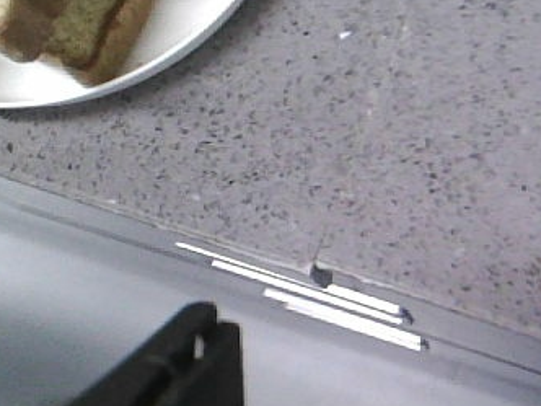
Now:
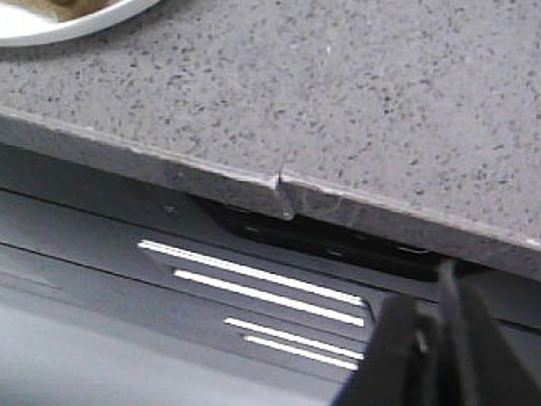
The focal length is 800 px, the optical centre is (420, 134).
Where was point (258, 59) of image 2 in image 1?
[292, 124]
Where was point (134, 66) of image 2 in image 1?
[159, 129]
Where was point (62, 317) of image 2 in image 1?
[110, 249]
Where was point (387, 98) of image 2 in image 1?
[432, 175]
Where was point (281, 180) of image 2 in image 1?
[316, 267]
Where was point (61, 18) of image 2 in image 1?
[78, 82]
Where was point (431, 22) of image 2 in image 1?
[483, 83]
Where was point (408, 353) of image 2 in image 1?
on the gripper
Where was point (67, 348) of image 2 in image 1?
[115, 279]
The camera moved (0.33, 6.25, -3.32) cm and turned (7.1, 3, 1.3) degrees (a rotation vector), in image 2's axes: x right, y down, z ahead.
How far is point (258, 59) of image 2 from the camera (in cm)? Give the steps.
Same point in image 1: (292, 124)
Lens distortion: small
Without the rotation = (292, 124) rotated by (-7.1, -3, -1.3) degrees = (249, 227)
Shift in y = 227 - 59 = 168 px
Pixels from centre = 227 - 134 = 93 px
Depth = (focal length * move down - pixels from centre * move ahead) / shift = (800 * 6.25 - 93 * (-3.32)) / 168 = (5000 - (-308.76)) / 168 = 5308.76 / 168 = 31.6 cm
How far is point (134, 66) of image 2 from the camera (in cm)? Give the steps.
Same point in image 1: (159, 129)
Lens distortion: small
Without the rotation = (159, 129) rotated by (-7.1, -3, -1.3) degrees = (111, 236)
Shift in y = 236 - 66 = 170 px
Pixels from centre = 236 - 134 = 102 px
Depth = (focal length * move down - pixels from centre * move ahead) / shift = (800 * 6.25 - 102 * (-3.32)) / 170 = (5000 - (-338.64)) / 170 = 5338.64 / 170 = 31.4 cm
